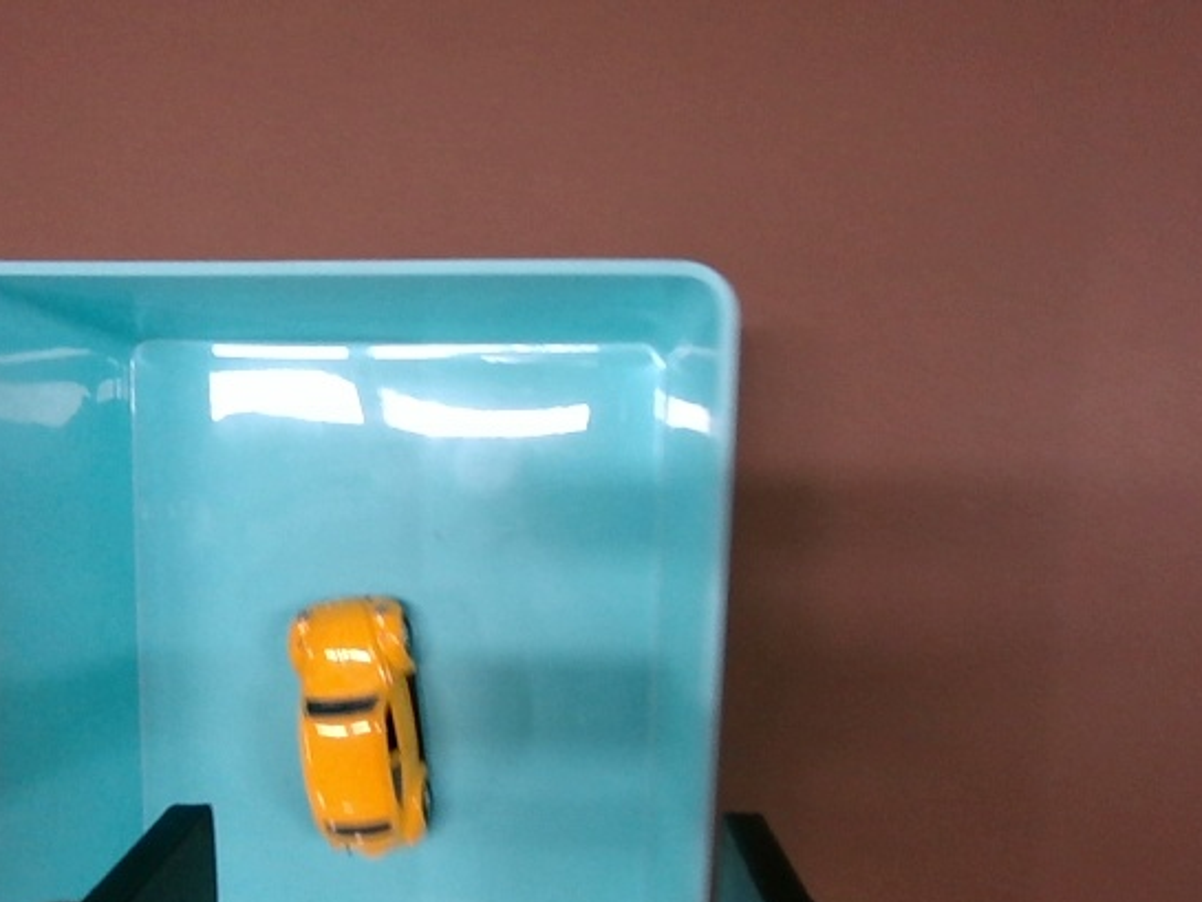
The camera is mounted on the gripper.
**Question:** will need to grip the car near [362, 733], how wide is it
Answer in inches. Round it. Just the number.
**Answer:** 2

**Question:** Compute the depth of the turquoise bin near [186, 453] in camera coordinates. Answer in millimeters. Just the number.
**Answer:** 361

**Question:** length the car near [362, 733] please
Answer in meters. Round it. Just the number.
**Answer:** 0.10

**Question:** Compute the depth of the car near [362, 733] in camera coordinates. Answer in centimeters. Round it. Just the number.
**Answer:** 33

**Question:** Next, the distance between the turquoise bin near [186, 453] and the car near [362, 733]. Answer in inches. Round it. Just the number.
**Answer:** 6

